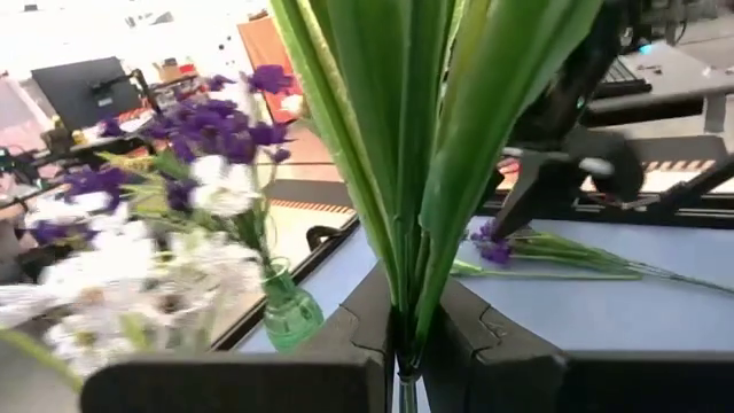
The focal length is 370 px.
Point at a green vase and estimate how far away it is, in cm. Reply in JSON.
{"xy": [294, 314], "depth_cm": 45.3}
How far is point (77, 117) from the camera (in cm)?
259.2
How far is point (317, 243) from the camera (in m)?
0.739
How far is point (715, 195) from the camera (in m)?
0.517
